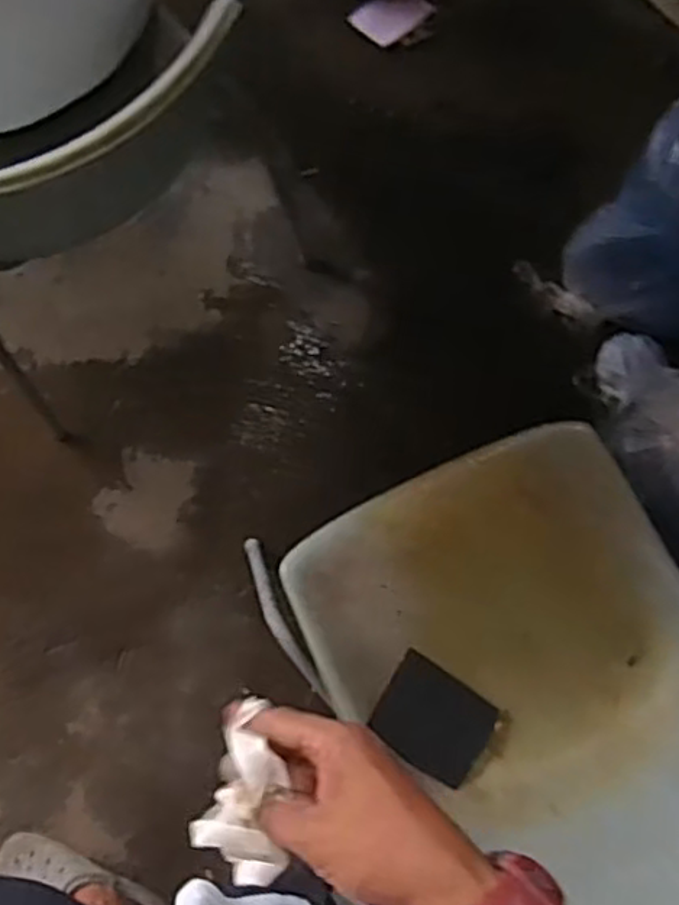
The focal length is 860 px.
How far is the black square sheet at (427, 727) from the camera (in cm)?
109.0
